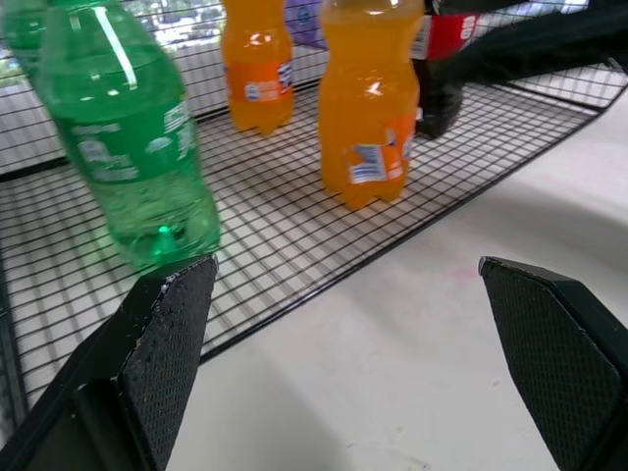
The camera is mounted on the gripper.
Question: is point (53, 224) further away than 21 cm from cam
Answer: yes

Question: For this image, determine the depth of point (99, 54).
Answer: 15.8 cm

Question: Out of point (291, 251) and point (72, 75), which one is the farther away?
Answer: point (291, 251)

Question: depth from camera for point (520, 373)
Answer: 8.5 cm

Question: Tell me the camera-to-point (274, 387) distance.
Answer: 16.8 cm

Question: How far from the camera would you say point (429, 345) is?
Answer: 18.1 cm

